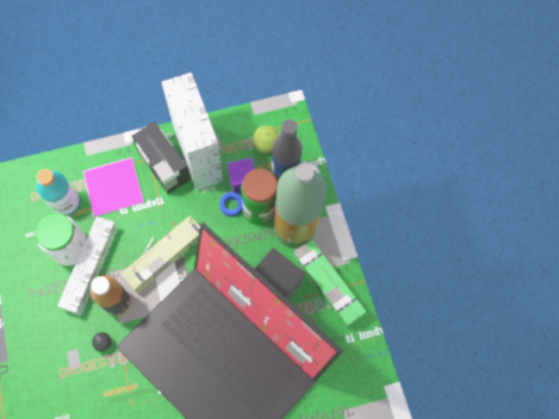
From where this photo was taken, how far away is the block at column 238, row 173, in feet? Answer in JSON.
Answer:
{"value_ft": 4.5}
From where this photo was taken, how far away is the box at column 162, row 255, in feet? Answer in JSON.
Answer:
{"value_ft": 4.3}
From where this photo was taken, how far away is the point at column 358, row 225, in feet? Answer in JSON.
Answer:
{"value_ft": 7.8}
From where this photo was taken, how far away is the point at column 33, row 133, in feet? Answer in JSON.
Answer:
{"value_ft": 8.1}
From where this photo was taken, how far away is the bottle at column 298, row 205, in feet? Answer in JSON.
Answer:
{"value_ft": 3.8}
